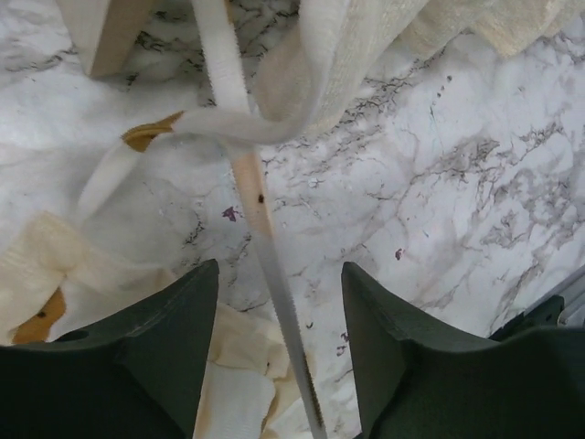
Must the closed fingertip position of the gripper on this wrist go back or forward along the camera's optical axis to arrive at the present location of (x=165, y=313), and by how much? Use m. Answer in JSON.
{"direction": "back", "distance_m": 0.058}

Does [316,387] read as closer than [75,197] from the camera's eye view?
No

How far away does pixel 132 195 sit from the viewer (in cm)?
18.1

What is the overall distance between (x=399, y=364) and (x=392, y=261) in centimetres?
23.1

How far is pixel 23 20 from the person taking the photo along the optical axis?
5.88 inches

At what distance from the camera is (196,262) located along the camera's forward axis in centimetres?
20.3

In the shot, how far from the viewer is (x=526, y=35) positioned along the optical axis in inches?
7.96

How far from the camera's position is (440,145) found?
0.308m

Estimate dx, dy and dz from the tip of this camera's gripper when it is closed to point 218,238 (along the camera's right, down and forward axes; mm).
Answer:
(-38, -10, 60)

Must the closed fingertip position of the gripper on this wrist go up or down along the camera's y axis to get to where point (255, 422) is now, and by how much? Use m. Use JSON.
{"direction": "down", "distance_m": 0.089}

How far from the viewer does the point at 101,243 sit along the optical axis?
17.6 centimetres

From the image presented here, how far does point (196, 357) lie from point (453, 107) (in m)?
0.296

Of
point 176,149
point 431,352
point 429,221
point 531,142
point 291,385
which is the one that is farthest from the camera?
point 531,142

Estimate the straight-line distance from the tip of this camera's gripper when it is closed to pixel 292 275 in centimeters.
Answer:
9.3

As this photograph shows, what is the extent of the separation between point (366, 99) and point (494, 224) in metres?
0.216

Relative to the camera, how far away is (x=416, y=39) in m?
0.176

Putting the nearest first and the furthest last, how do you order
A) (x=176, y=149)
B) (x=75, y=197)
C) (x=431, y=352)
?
(x=431, y=352) → (x=75, y=197) → (x=176, y=149)

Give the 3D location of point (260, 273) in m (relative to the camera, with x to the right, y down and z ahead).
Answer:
(-0.022, 0.031, 0.227)

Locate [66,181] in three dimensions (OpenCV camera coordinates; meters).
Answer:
(-0.106, -0.020, 0.165)

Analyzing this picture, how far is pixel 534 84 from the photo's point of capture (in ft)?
1.248

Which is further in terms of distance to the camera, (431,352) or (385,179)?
(385,179)

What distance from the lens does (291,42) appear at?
120 millimetres

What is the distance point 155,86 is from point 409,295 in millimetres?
251

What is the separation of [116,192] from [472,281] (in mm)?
334

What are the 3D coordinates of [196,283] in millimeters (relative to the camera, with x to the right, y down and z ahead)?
(-32, 20, 117)

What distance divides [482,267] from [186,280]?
340mm

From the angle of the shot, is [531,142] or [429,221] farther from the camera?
[531,142]
